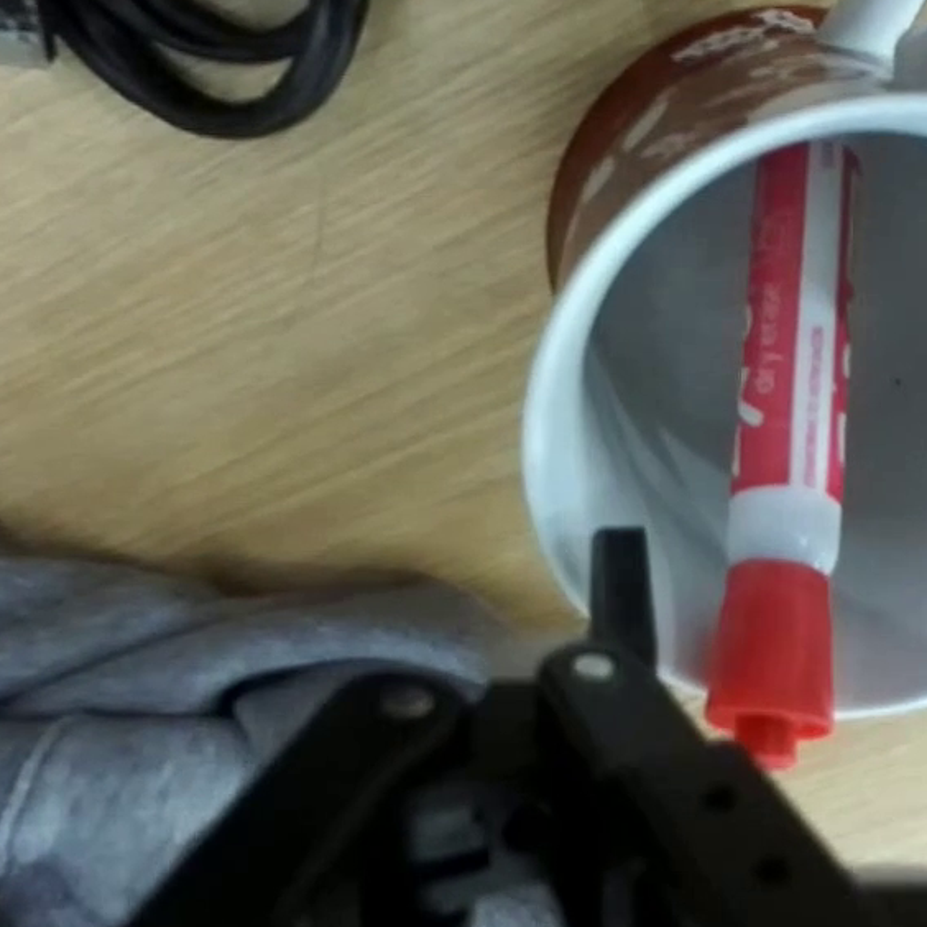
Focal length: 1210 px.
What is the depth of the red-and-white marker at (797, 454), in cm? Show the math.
Physical size ≈ 1.5 cm
Opposite edges: (735, 451), (842, 457)
Size in the image = √((842 − 735)² + (457 − 451)²) = 107 px
Depth = focal length × physical size / size in the image = 1210 × 1.5 / 107 = 17.0 cm
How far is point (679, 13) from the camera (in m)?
0.216
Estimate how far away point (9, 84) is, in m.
0.221
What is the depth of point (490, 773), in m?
0.116
